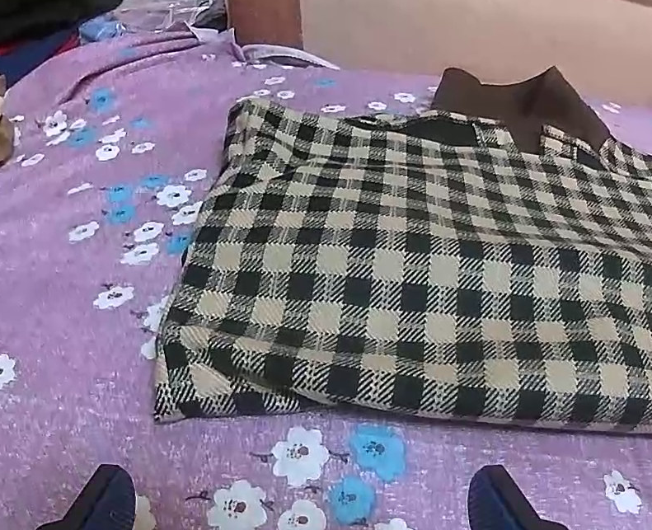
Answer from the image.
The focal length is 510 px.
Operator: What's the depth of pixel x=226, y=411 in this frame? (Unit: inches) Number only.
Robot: 8.0
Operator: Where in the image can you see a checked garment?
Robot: x=505, y=288
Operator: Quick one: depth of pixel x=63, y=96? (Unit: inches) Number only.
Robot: 18.0
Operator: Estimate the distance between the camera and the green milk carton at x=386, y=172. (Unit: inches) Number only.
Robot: not in the image
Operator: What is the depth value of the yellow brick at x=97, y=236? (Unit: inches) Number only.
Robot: not in frame
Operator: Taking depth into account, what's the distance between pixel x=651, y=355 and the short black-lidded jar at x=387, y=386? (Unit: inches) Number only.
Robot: not in the image
